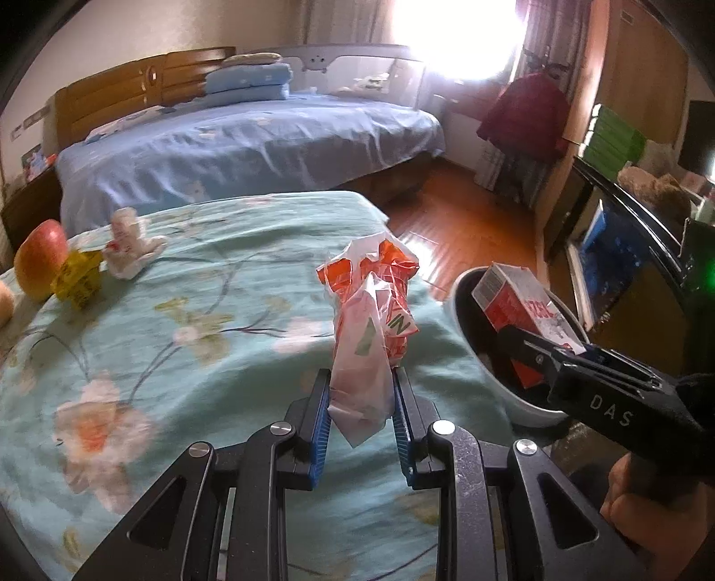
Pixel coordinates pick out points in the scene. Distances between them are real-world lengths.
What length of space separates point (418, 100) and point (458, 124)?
2.539 feet

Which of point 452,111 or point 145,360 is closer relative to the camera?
point 145,360

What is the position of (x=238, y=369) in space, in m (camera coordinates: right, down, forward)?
(-0.072, 0.036, 0.146)

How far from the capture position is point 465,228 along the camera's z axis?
1297 millimetres

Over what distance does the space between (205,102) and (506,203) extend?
208.0cm

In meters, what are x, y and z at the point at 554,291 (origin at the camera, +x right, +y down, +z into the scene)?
(0.661, -0.054, 0.782)

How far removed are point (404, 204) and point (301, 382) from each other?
136.8 cm

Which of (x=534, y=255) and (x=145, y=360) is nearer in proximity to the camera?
(x=145, y=360)

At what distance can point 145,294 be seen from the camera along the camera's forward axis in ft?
0.577

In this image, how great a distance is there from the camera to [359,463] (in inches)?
4.91

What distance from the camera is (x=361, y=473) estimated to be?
0.121 m

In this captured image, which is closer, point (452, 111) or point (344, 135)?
point (344, 135)

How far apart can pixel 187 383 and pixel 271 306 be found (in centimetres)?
8.0

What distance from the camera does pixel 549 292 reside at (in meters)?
0.286

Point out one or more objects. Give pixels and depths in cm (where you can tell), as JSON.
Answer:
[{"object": "orange-and-white plastic bag", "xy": [371, 322], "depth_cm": 10.8}, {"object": "teal bedspread", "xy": [215, 357], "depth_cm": 15.3}, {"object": "crumpled yellow wrapper", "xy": [77, 278]}, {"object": "white paper wad", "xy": [130, 250], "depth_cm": 17.0}, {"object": "apple", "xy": [40, 258]}]

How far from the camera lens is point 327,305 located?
0.196 m

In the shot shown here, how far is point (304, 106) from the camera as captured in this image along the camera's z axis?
0.949 metres

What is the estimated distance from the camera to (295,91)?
1.510 meters
